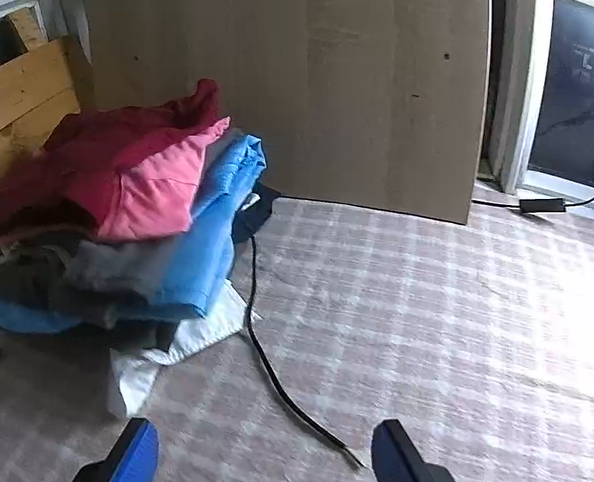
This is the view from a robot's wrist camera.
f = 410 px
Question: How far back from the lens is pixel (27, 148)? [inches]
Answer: Roughly 19.9 in.

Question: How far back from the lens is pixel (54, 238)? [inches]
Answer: Roughly 11.5 in.

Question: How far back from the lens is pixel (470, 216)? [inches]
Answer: Roughly 20.1 in.

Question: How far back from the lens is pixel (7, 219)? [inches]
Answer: Roughly 11.9 in.

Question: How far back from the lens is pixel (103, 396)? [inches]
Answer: Roughly 12.7 in.

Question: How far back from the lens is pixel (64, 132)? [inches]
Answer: Roughly 16.6 in.

